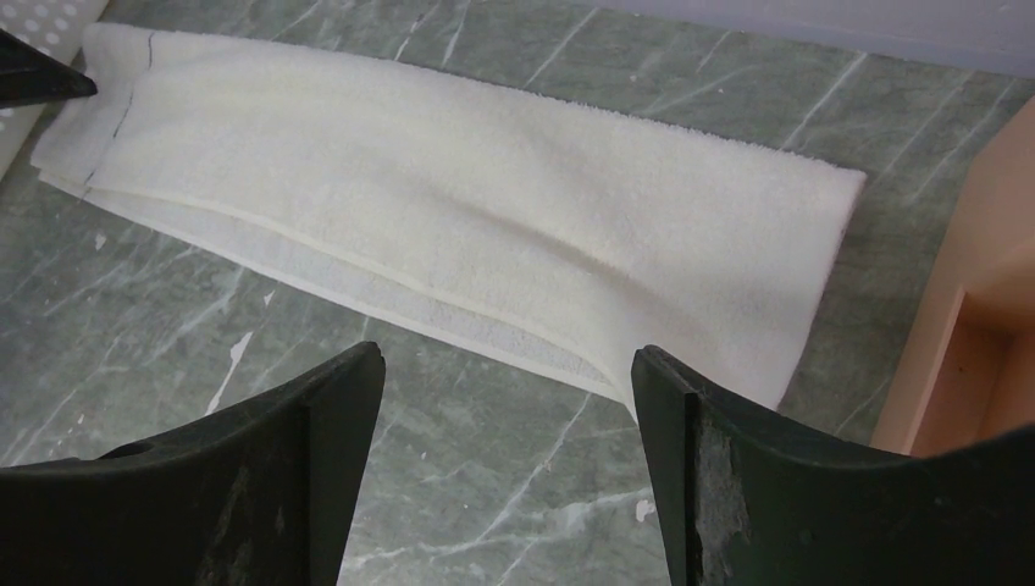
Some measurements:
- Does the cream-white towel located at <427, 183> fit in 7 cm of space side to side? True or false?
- false
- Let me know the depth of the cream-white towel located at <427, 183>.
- 32.1 cm
